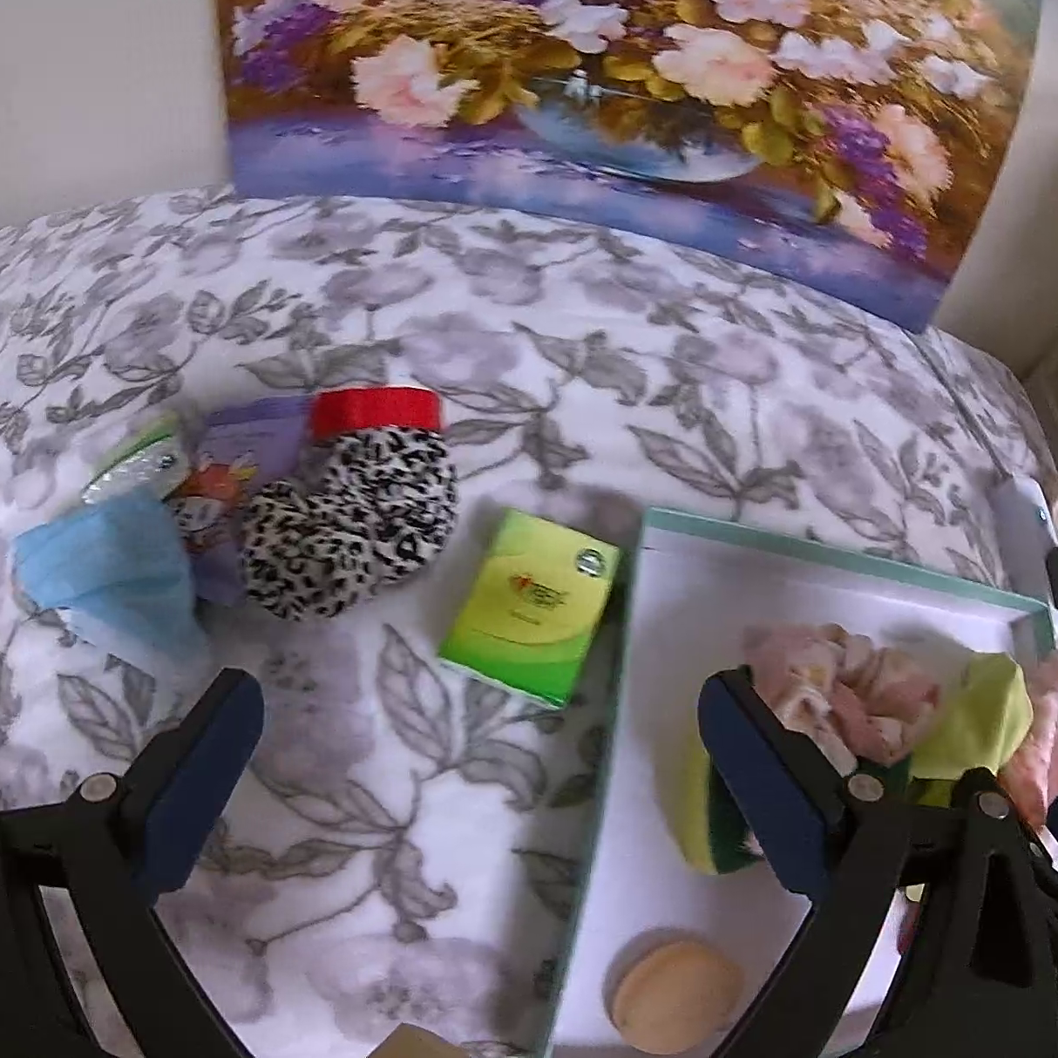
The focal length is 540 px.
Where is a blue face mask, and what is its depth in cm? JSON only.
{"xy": [109, 564], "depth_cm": 15.7}
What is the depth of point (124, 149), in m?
0.35
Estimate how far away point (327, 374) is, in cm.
24.6
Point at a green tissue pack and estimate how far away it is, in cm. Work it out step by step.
Location: (525, 627)
Opposite edges: (500, 685), (563, 526)
Size in the image = sqrt((563 - 500)**2 + (685 - 526)**2) = 171 px
True size ~ 6.3 cm
Depth = focal length * true size / size in the image = 540 * 6.3 / 171 = 19.9 cm
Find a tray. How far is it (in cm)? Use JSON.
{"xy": [708, 579], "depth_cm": 21.2}
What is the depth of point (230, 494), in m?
0.19
